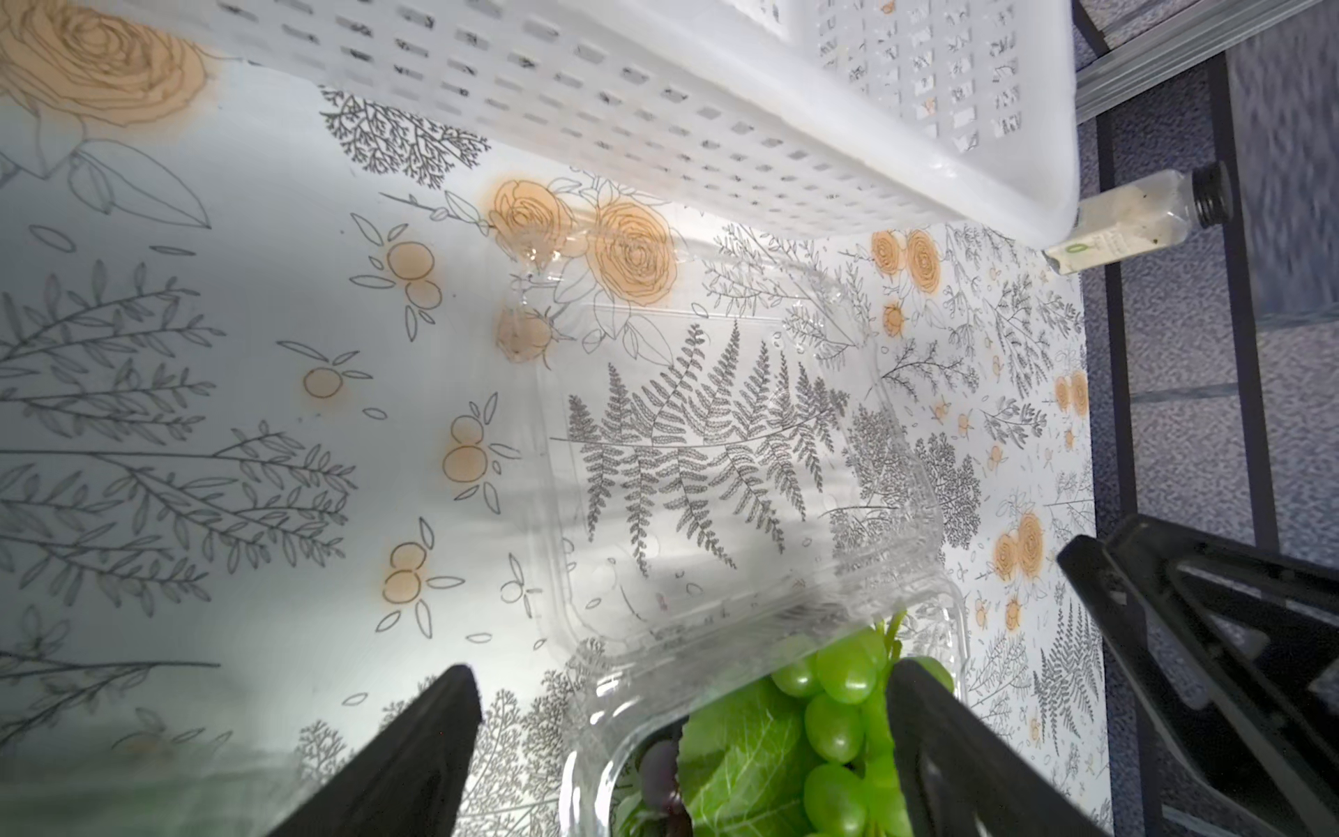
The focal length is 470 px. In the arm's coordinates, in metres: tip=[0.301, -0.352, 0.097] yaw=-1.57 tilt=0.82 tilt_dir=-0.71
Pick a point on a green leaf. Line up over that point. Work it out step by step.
Green leaf: pixel (746, 754)
Spot straight below the gripper: (544, 600)
Error right in the image ≈ 0.041 m
Error up in the image ≈ -0.035 m
Image right, in the arm's axes = (cos(yaw), sin(yaw)) = (cos(-1.57), sin(-1.57)) = (0.001, -1.000)
Image up, in the arm's axes = (-sin(yaw), cos(yaw)) = (1.000, 0.001)
Move = error right × image right + error up × image up = 0.041 × (0.001, -1.000) + (-0.035) × (1.000, 0.001) = (-0.035, -0.041) m
Target = tip + move = (0.301, -0.352) + (-0.035, -0.041) = (0.266, -0.393) m
Distance to move = √((-0.035)² + (-0.041)²) = 0.054 m
Lined up before moving (within 0.02 m)? 0.054 ≥ 0.02, so no
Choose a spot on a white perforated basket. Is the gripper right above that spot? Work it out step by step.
White perforated basket: pixel (811, 117)
Spot straight below the gripper: (544, 600)
Error right in the image ≈ 0.016 m
Error up in the image ≈ 0.106 m
Image right, in the arm's axes = (cos(yaw), sin(yaw)) = (cos(-1.57), sin(-1.57)) = (0.001, -1.000)
Image up, in the arm's axes = (-sin(yaw), cos(yaw)) = (1.000, 0.001)
Move = error right × image right + error up × image up = 0.016 × (0.001, -1.000) + 0.106 × (1.000, 0.001) = (0.106, -0.016) m
Target = tip + move = (0.301, -0.352) + (0.106, -0.016) = (0.407, -0.368) m
Distance to move = √(0.106² + (-0.016)²) = 0.107 m
Lined up (within 0.02 m)? 0.107 ≥ 0.02, so no
